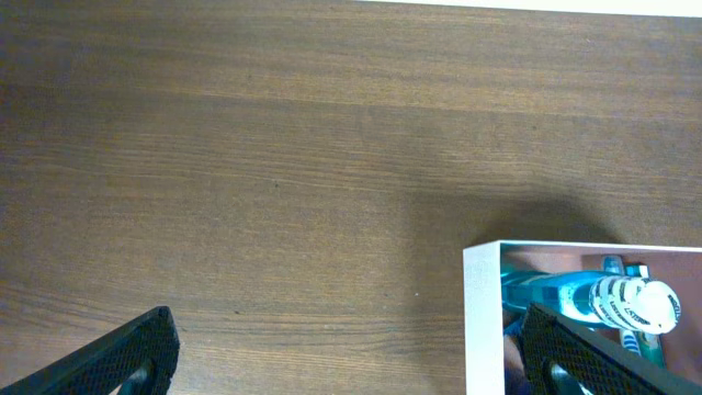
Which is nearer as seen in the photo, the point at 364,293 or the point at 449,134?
the point at 364,293

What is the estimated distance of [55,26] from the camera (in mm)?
455

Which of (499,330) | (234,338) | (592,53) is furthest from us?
(592,53)

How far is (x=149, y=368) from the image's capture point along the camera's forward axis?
0.082m

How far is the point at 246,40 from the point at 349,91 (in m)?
0.151

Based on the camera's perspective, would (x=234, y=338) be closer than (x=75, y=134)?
Yes

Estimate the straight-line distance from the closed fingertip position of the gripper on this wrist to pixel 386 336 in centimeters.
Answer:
29.5

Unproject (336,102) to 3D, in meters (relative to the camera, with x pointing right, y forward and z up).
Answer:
(-0.019, 0.430, 0.115)

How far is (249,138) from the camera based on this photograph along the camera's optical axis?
0.418 meters

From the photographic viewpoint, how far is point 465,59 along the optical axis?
1.455 feet

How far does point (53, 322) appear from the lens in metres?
0.371

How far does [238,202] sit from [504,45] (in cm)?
38.0

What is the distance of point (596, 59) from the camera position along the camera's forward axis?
1.456 feet

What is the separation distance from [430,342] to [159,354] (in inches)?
12.82

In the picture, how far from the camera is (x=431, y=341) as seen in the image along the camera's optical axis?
0.365 meters

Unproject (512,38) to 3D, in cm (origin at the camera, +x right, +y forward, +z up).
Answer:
(20.5, 45.1, 20.3)

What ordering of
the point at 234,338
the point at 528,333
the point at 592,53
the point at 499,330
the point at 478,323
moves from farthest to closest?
the point at 592,53 → the point at 234,338 → the point at 478,323 → the point at 499,330 → the point at 528,333

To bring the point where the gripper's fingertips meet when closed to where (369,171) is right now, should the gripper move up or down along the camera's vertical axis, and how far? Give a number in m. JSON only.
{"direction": "up", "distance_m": 0.064}

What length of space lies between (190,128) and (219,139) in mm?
39

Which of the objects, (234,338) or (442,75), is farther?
(442,75)

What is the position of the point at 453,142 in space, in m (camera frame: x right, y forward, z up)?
(0.119, 0.417, 0.066)

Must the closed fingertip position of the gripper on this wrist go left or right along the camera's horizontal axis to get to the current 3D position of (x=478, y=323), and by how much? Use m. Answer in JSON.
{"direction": "right", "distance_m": 0.118}

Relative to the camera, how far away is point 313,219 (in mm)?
396

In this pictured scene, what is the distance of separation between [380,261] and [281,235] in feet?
0.366

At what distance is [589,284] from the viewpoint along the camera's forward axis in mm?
243

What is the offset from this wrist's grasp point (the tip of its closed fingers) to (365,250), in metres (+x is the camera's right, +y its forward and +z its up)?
(0.016, 0.292, -0.023)

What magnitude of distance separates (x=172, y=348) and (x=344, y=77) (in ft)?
1.294
